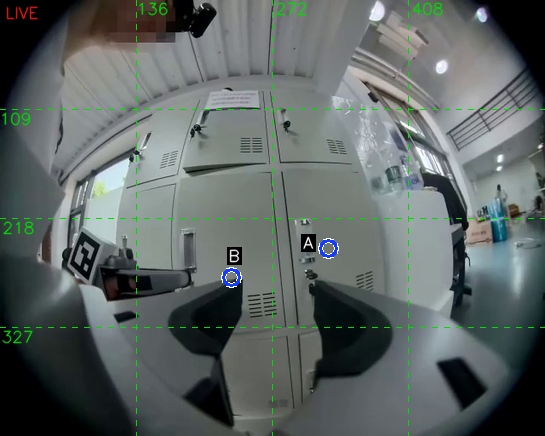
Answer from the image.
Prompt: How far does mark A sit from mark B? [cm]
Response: 25.1 centimeters.

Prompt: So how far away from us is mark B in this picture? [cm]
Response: 28.1 centimeters.

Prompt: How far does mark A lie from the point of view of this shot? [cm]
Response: 31.3 centimeters.

